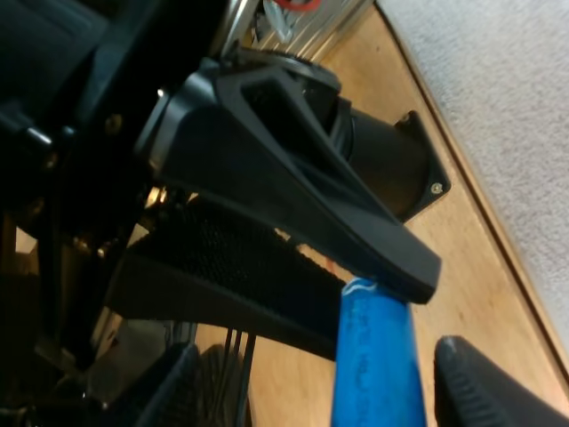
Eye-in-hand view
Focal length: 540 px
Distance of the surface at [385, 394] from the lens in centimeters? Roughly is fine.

10 centimeters

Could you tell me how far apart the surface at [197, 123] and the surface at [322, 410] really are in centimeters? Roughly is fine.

38 centimeters

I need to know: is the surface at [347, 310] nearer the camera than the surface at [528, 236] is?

yes

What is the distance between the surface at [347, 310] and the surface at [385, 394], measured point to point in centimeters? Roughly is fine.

3 centimeters

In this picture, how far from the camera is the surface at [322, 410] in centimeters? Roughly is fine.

45 centimeters

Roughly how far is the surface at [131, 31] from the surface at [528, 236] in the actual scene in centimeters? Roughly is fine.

29 centimeters

